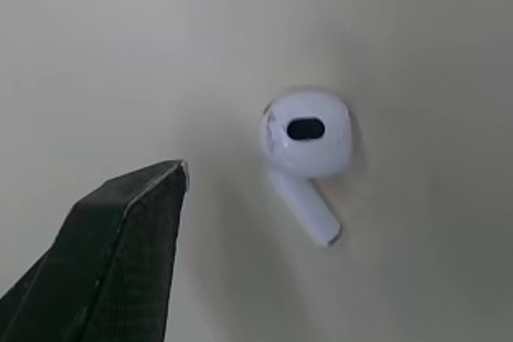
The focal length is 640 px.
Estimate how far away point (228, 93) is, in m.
0.119
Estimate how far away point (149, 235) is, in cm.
8.3
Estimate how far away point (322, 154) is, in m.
0.119
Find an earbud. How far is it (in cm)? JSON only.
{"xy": [305, 128], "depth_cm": 11.9}
